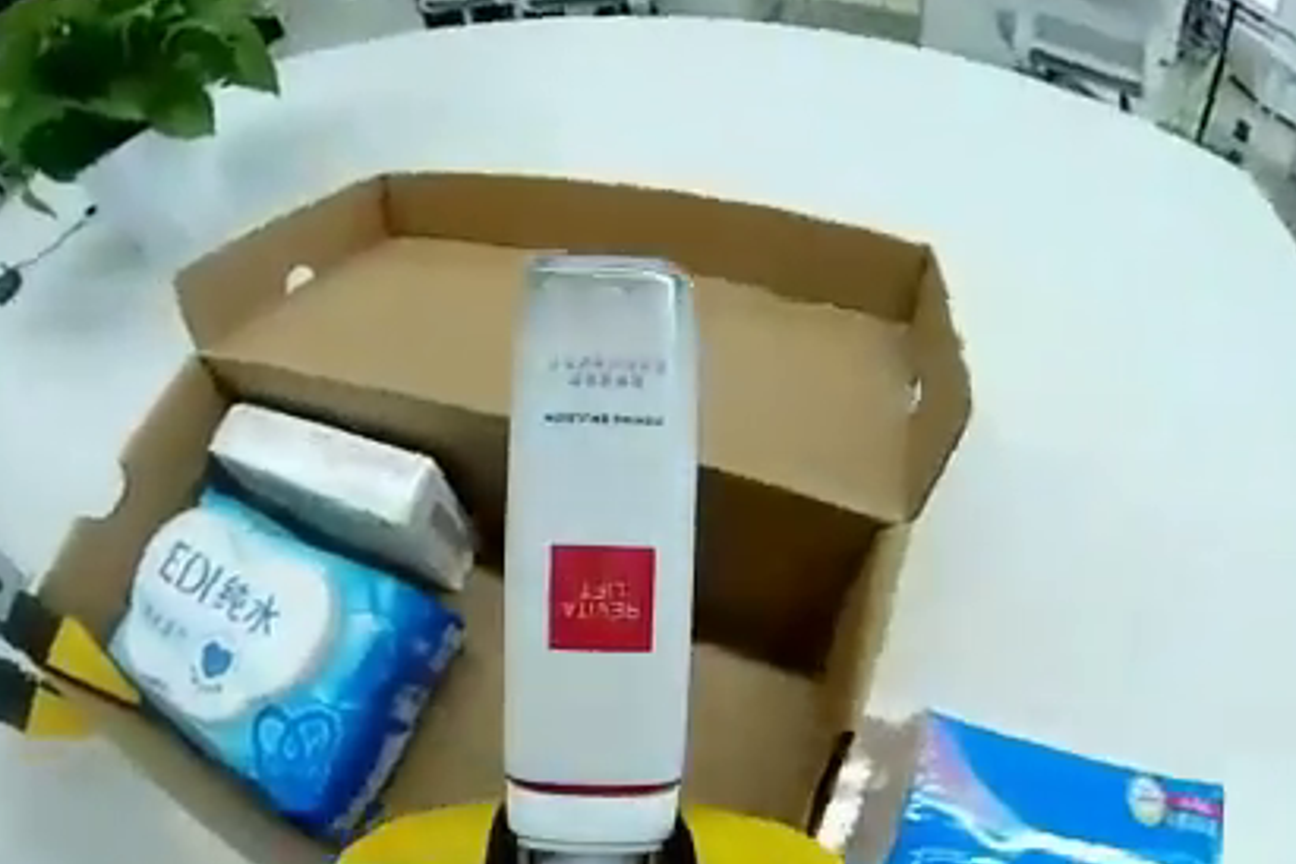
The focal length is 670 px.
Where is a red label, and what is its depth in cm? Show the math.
Pixel: (603, 581)
Opposite edges: (602, 547), (602, 651)
Apparent size = 651 - 547 = 104 px
Real size ≈ 1.5 cm
Distance = focal length · real size / apparent size = 670 · 1.5 / 104 = 9.7 cm
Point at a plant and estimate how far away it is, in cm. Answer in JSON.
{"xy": [115, 58], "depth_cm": 36.4}
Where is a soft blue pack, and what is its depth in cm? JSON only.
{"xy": [282, 651], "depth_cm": 21.1}
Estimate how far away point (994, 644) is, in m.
0.231
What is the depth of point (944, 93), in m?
0.501
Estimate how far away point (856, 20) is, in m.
2.491
